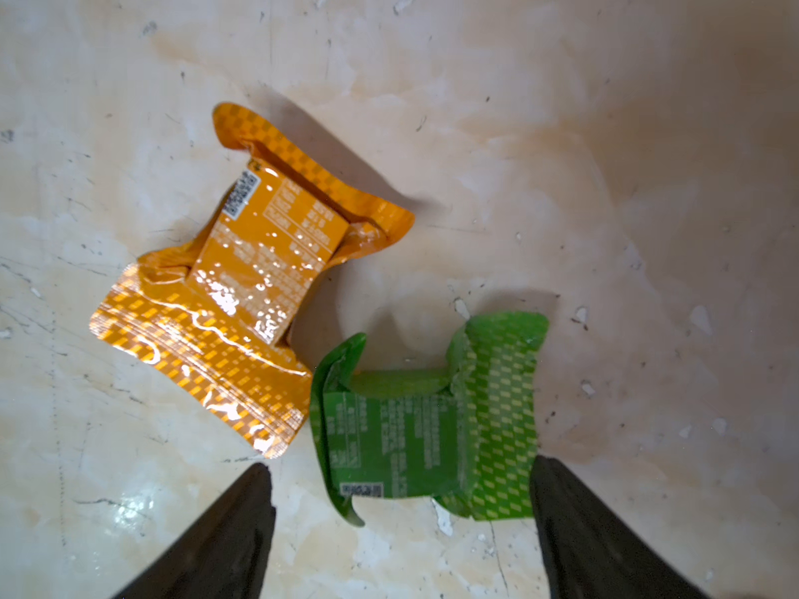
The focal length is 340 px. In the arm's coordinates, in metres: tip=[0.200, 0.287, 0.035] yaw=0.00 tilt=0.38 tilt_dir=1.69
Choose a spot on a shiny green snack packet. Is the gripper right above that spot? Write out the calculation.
Shiny green snack packet: pixel (427, 425)
Where the gripper would land: (406, 469)
Gap right in the picture ≈ 0.006 m
Gap up in the picture ≈ 0.012 m
Picture right, in the arm's axes = (cos(yaw), sin(yaw)) = (cos(0.00), sin(0.00)) = (1.000, 0.000)
Picture up, in the arm's axes = (-sin(yaw), cos(yaw)) = (0.000, 1.000)
Move = gap right · picture right + gap up · picture up = 0.006 · (1.000, 0.000) + 0.012 · (0.000, 1.000) = (0.006, 0.012) m
Goal = tip + move = (0.200, 0.287) + (0.006, 0.012) = (0.206, 0.299) m
Length of the move = √(0.006² + 0.012²) = 0.013 m
Lined up (within 0.02 m)? 0.013 < 0.02, so yes
